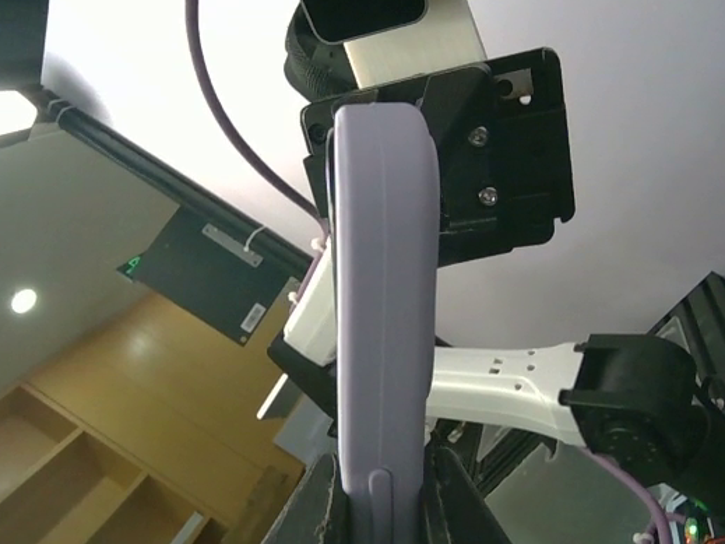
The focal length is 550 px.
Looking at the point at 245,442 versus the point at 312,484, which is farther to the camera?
the point at 245,442

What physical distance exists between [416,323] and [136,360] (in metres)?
4.190

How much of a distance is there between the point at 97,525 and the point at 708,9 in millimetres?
3870

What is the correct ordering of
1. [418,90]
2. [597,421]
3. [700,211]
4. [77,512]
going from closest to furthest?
[418,90] → [597,421] → [700,211] → [77,512]

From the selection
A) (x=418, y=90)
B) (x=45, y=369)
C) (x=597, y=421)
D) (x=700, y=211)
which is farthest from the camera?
(x=45, y=369)

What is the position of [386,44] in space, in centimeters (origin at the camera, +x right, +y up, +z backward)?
(0.9, 8.6, -20.9)

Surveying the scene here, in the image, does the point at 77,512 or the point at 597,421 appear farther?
the point at 77,512

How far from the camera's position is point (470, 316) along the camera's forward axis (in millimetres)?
787

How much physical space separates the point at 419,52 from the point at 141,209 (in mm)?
4225

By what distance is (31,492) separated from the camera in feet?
10.964

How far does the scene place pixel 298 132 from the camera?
711 mm

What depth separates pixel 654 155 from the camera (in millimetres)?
607

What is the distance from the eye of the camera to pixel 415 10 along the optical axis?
190 millimetres

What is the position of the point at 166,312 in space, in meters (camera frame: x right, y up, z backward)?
(-1.441, -0.300, -4.033)

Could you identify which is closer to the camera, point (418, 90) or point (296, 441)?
point (418, 90)

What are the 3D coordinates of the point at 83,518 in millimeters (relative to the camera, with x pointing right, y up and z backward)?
(-1741, -1532, -3346)

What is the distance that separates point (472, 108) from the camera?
0.579ft

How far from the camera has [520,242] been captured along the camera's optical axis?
204mm

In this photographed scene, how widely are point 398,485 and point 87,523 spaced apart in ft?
13.025

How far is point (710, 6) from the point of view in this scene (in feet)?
1.743

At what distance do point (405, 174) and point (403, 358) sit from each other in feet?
0.079

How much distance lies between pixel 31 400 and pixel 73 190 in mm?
1496

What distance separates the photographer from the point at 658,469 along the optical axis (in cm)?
36.0
